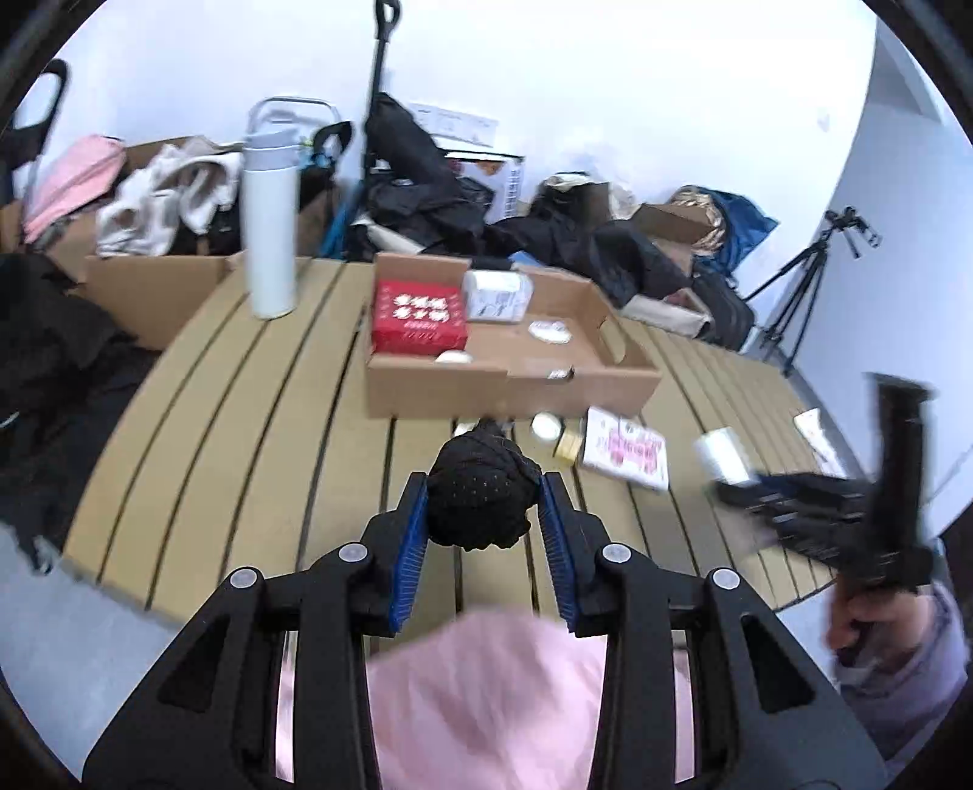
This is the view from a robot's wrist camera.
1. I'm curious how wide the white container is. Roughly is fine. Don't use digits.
Eighty-six millimetres.
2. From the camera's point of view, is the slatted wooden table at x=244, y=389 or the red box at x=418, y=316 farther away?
The red box.
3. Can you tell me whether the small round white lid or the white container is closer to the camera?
The small round white lid.
